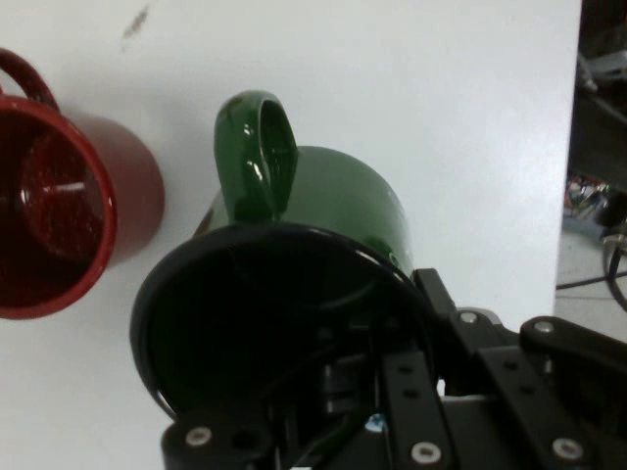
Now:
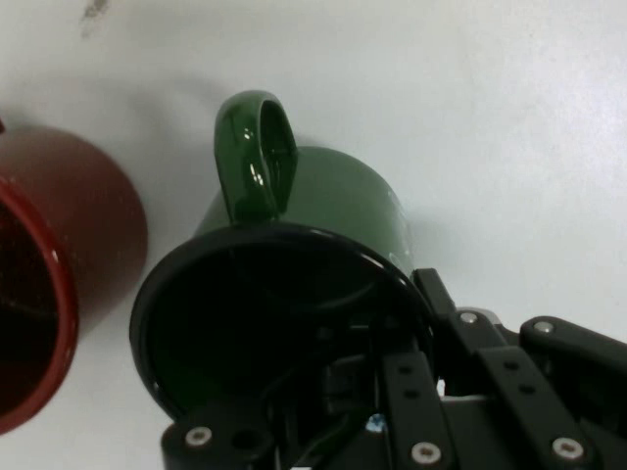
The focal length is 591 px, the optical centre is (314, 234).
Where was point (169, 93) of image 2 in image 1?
[181, 90]
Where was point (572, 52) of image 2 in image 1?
[475, 60]
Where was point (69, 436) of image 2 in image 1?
[92, 366]
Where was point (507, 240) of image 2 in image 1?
[434, 202]
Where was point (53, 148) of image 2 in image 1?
[97, 122]
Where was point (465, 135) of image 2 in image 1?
[399, 121]
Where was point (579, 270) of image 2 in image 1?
[490, 226]
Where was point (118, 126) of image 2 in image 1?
[142, 115]
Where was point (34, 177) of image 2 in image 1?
[88, 130]
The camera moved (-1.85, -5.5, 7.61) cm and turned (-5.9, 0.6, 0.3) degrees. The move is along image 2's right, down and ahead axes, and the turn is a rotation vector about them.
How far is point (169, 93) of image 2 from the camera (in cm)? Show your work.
Same point in image 1: (181, 90)
Lens distortion: small
Corrected for the turn = (181, 90) rotated by (5.9, -0.6, -0.3) degrees = (169, 24)
Shift in y = 24 - 93 = -69 px
Pixels from centre = 24 - 234 = -210 px
Depth = (focal length × move down - pixels from centre × move ahead) / shift = (591 × (-5.5) - (-210) × 7.61) / (-69) = (-3250.5 - (-1598.1)) / (-69) = -1652.4 / (-69) = 23.9 cm
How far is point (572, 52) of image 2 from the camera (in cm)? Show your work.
Same point in image 1: (475, 60)
Lens distortion: small
Corrected for the turn = (475, 60) rotated by (5.9, -0.6, -0.3) degrees = (473, -9)
Shift in x = 473 - 572 = -99 px
Pixels from centre = 473 - 314 = 159 px
Depth = (focal length × move right - pixels from centre × move ahead) / shift = (591 × (-1.85) - 159 × 7.61) / (-99) = (-1093.35 - 1209.99) / (-99) = -2303.34 / (-99) = 23.3 cm
